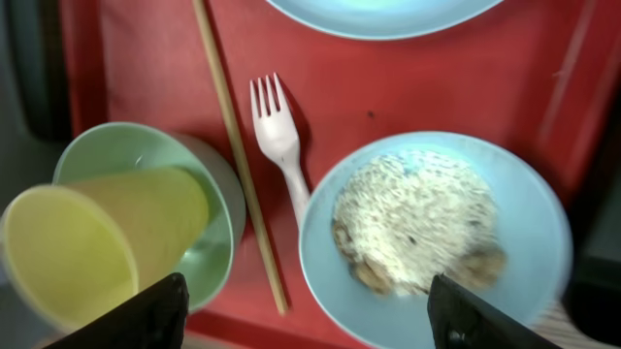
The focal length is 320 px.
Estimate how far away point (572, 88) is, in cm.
15.4
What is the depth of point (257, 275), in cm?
23.0
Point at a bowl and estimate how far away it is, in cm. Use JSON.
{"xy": [384, 320], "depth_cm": 19.2}
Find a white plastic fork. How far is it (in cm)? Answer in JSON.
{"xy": [275, 126], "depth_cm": 18.9}
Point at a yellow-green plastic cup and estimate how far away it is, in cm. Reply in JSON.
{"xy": [119, 216], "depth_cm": 14.0}
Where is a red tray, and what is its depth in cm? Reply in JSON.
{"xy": [506, 79], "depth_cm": 16.5}
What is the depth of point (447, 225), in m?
0.187
